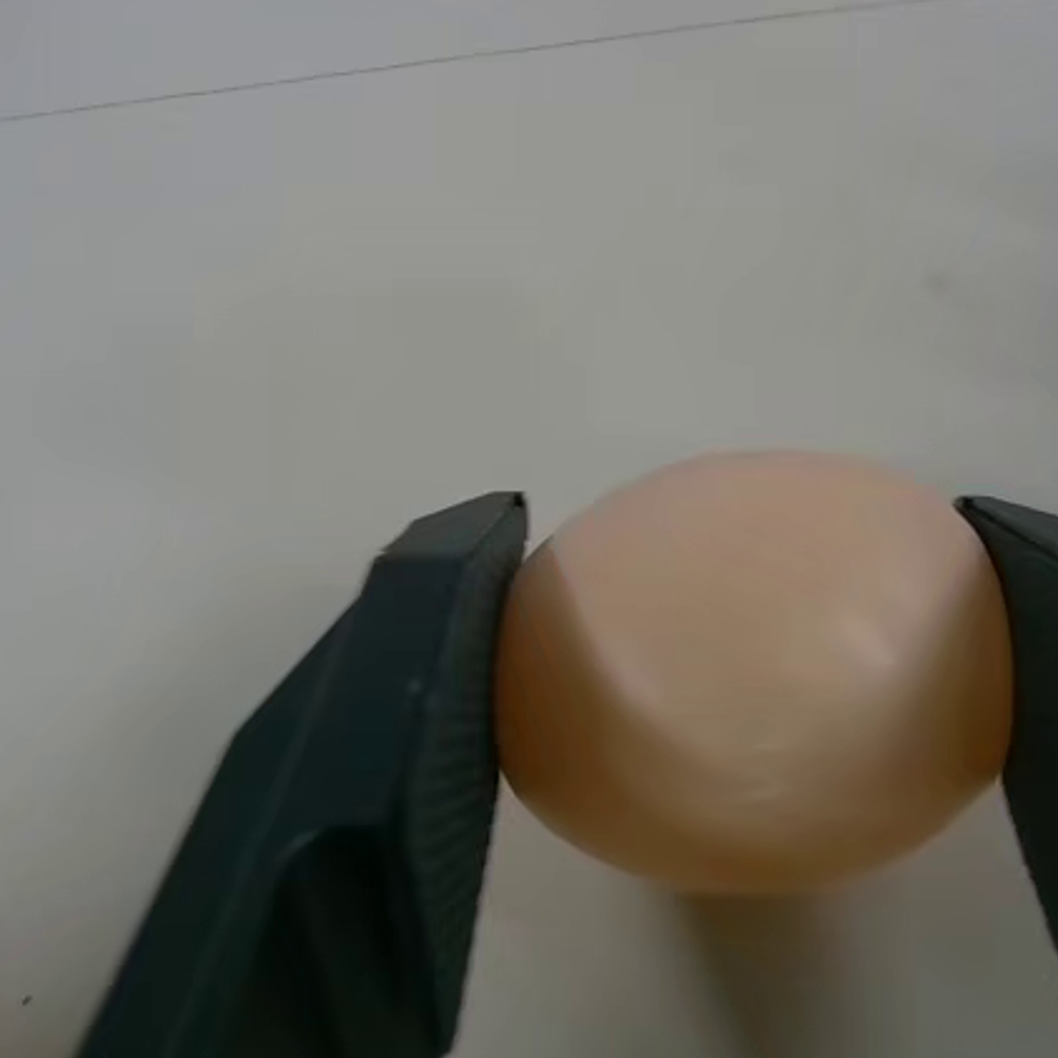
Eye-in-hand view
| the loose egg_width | 43 millimeters |
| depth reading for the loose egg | 77 millimeters |
